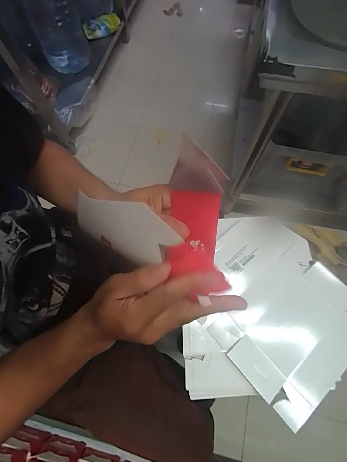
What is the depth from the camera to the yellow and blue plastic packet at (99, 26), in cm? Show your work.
Edges: (84, 35), (120, 19)
True size parallel to the image plane: about 22.8 cm
Size in the image = sqrt((120 - 84)^2 + (35 - 19)^2) = 39 px
Focal length: about 230 px
Depth = focal length * true size / size in the image = 230 * 22.8 / 39 = 134.5 cm
